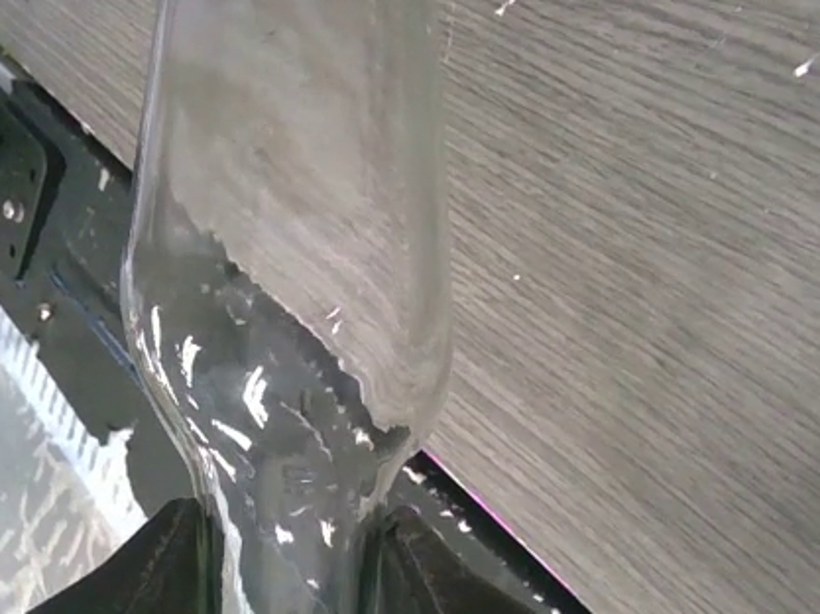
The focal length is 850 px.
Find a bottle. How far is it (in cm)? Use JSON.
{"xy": [288, 313], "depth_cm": 13.0}
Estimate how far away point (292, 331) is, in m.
0.129
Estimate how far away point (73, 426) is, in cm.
39.3
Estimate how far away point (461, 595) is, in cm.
9.9
